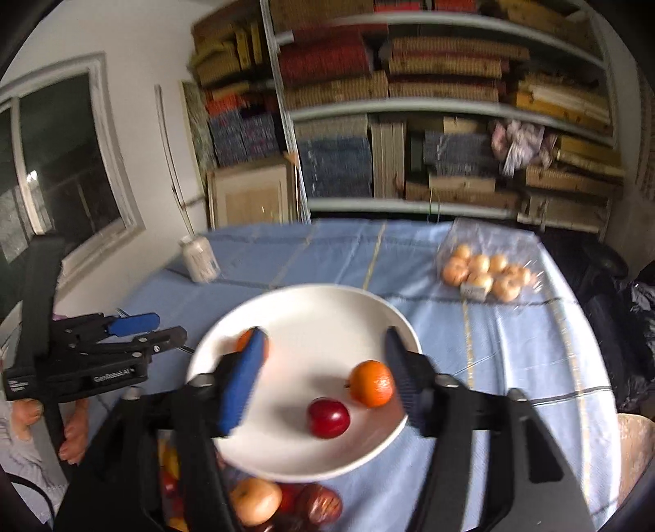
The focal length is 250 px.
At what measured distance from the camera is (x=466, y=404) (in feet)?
0.206

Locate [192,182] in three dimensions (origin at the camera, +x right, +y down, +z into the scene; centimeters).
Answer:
(-85.1, -56.3, 140.6)

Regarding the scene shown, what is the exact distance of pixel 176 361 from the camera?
305 mm

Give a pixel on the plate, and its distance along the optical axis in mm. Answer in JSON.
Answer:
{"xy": [319, 311], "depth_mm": 338}

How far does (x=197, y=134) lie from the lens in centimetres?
133.4

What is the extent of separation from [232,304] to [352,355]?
22.7 cm

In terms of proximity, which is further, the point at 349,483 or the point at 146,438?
the point at 349,483

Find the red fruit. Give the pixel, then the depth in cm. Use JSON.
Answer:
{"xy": [328, 418], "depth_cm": 18.4}

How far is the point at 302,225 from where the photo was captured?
61.5 centimetres

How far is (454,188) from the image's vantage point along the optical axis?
106.0 centimetres

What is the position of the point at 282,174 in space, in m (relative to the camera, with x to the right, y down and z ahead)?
(-0.222, -0.509, 1.265)

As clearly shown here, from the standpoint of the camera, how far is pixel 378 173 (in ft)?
3.985

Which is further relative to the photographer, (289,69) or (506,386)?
(289,69)

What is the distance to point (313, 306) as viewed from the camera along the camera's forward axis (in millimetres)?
343

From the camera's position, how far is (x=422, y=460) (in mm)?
166

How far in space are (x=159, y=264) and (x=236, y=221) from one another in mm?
551

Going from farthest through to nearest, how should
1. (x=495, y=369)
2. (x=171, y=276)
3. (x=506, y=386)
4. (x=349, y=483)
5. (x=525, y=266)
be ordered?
(x=171, y=276) > (x=525, y=266) > (x=495, y=369) > (x=506, y=386) > (x=349, y=483)

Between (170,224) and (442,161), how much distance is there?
61.15 inches

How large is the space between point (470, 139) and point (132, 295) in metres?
1.395
